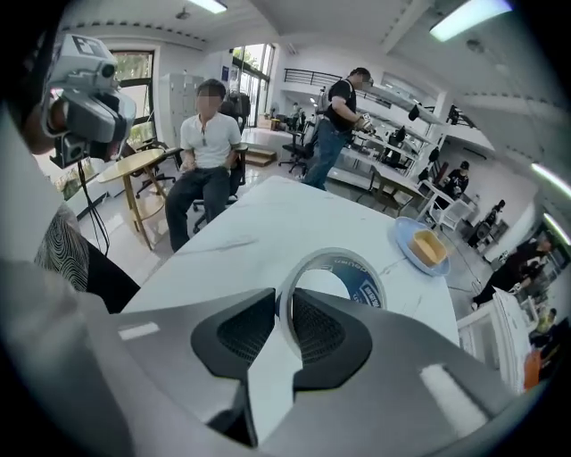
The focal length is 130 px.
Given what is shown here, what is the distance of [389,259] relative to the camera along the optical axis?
29.8cm

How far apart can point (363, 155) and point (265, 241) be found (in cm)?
285.0

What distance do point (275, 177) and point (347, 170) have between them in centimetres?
289.3

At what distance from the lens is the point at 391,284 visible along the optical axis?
244 mm

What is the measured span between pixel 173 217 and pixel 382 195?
2.32 m

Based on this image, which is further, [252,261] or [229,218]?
[229,218]

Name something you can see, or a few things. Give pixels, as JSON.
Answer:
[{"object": "ring", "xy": [344, 270]}]

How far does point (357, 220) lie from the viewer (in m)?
0.40

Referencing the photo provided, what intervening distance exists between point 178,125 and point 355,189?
4.03 meters

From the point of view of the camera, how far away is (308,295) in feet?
0.28

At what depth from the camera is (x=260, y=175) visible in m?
2.31

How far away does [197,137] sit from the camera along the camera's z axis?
2.348 ft

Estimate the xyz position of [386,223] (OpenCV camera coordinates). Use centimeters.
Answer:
(35.9, 0.0, 41.5)

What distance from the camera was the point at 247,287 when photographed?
210 mm

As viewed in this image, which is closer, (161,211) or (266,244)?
(266,244)

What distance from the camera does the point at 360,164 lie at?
2832 mm

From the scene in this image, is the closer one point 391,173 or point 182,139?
point 182,139

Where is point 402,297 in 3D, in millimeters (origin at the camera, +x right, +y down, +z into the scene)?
(258, 164, 220)
